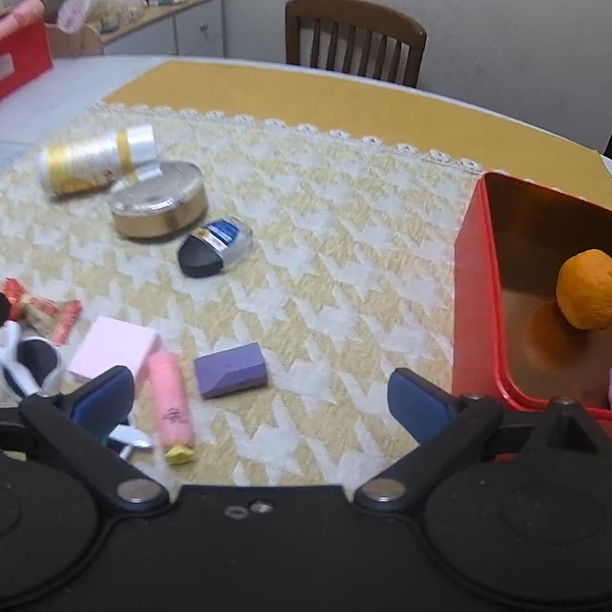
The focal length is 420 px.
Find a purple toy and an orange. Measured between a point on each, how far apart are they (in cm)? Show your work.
Purple toy: pixel (220, 372), depth ≈ 20.9 cm
Orange: pixel (592, 282), depth ≈ 19.9 cm
Difference in the image plane ≈ 23.1 cm
Depth difference = 20.9 − 19.9 = 1.0 cm
Distance = √(difference in the image plane² + depth difference²) = √(23.1² + 1.0²) = 23.1 cm
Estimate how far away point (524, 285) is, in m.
0.259
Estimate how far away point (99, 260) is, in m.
0.287
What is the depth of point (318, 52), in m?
1.096
